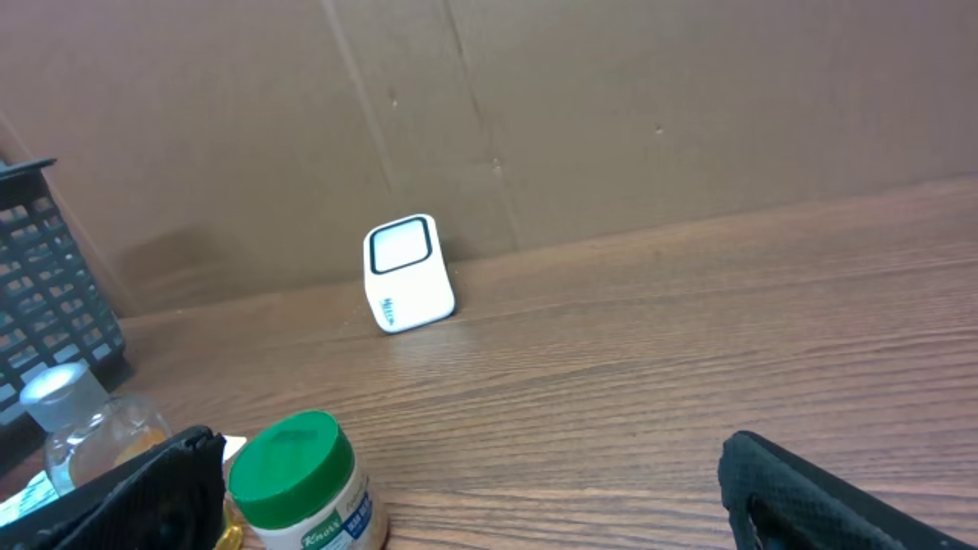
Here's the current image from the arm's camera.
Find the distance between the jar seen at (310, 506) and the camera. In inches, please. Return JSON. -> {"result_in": 10.1}
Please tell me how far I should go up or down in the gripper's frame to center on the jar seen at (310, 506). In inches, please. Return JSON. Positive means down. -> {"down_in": 5.8}
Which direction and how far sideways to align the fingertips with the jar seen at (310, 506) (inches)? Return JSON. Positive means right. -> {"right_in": -3.6}
